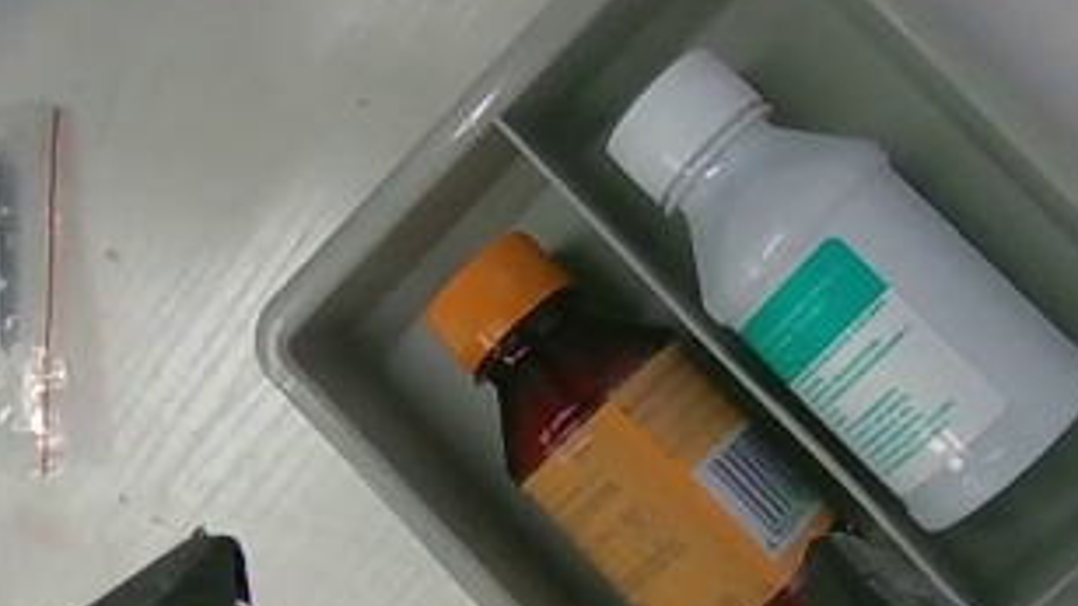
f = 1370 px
<question>Does the white-capped bottle near (946, 383) stretch wider than 0.1 m?</question>
<answer>no</answer>
<question>How far away does the orange-capped brown bottle near (652, 471) sit from the point where this was shot?</question>
<answer>0.26 m</answer>
<question>Determine whether the white cap near (698, 96) is wider than 0.03 m.</question>
<answer>no</answer>
<question>I'd like the real length of the white-capped bottle near (946, 383), please.</question>
<answer>0.10 m</answer>
<question>How long is the white cap near (698, 96), measured along its longest visible side?</question>
<answer>0.03 m</answer>
<question>distance from camera to the white cap near (698, 96)?</question>
<answer>0.26 m</answer>
<question>Checking: how far is the white-capped bottle near (946, 383) from my camera right now?</question>
<answer>0.24 m</answer>
<question>What distance is the orange cap near (512, 278) from the camera at?</question>
<answer>0.27 m</answer>
